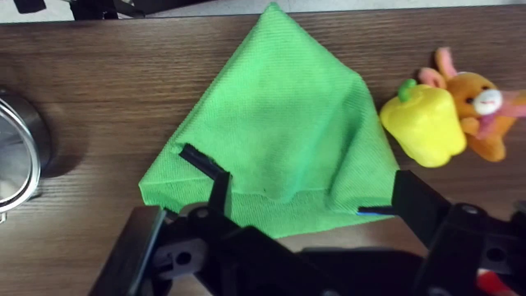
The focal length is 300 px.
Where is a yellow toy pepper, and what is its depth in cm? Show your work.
Position in the image: (425, 125)
Edge pixels: (399, 88), (453, 155)
Span in the image = sqrt((453 - 399)^2 + (155 - 88)^2) = 86 px
Actual span ≈ 6.6 cm
Distance from the camera = focal length * actual span / span in the image = 300 * 6.6 / 86 = 23.0 cm
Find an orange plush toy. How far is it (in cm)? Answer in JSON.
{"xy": [476, 102], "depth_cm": 21.9}
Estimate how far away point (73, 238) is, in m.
0.284
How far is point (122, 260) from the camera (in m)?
0.089
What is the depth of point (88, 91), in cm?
24.4
